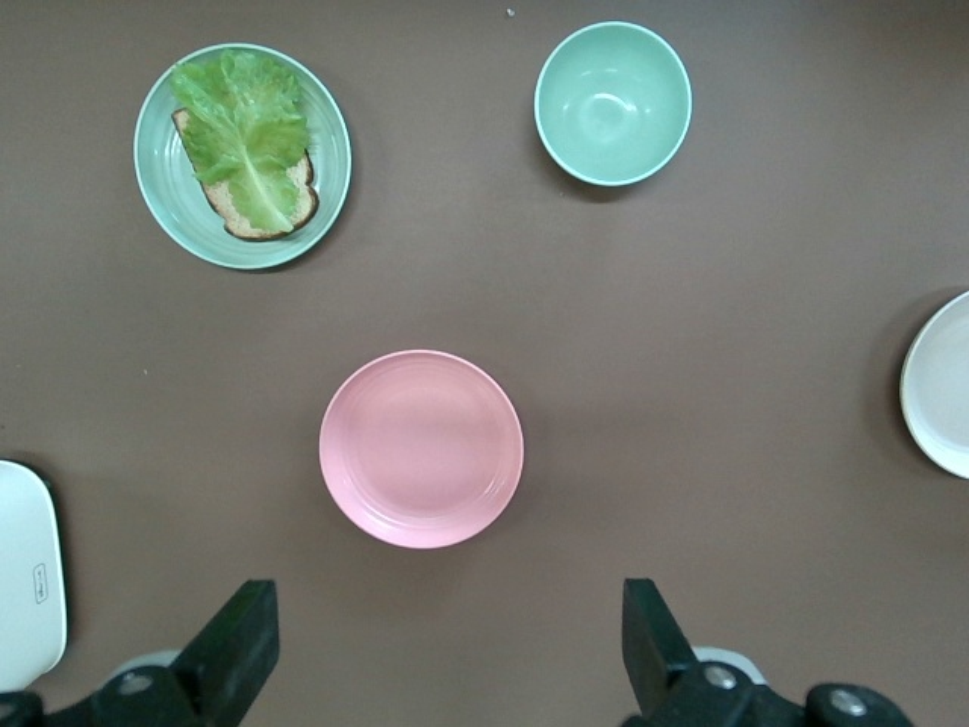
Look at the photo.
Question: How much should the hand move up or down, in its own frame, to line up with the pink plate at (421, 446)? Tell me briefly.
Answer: The gripper should go 52 mm down.

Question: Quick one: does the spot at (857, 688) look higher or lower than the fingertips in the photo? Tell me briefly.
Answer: In the photo, the spot at (857, 688) appears lower than the fingertips.

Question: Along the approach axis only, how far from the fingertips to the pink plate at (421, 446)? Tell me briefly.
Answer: Around 425 mm to go.

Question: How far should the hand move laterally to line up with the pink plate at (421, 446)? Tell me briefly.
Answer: Probably 59 mm to the left.

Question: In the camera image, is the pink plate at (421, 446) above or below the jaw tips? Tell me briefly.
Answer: In the camera image, the pink plate at (421, 446) is above the jaw tips.

